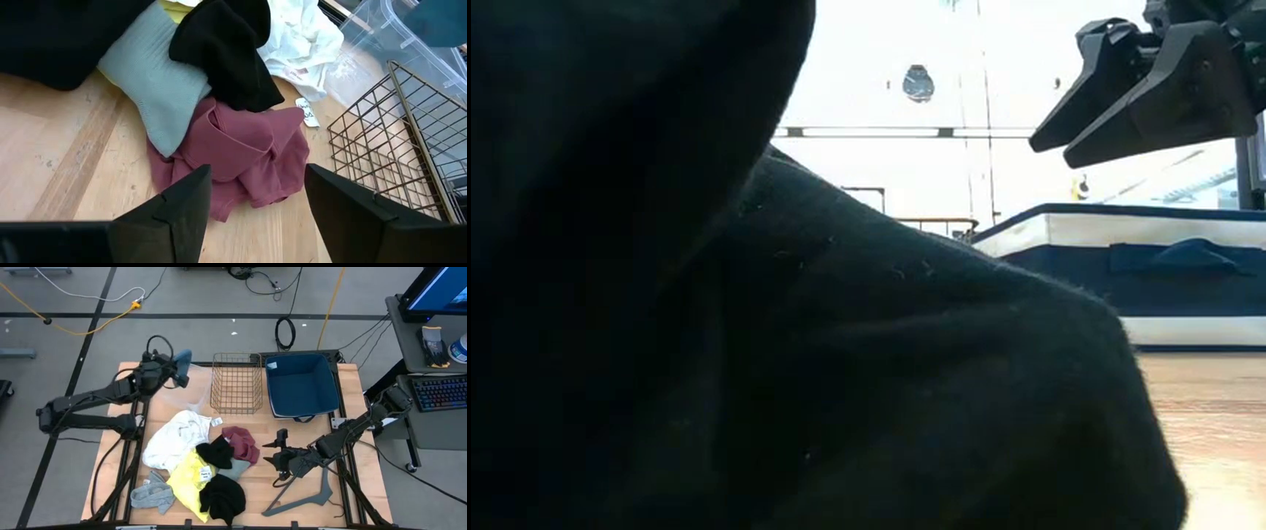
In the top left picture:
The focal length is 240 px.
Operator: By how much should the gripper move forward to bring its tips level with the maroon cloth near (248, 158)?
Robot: 7.9 centimeters forward.
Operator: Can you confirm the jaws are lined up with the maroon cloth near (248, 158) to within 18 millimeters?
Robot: Nope
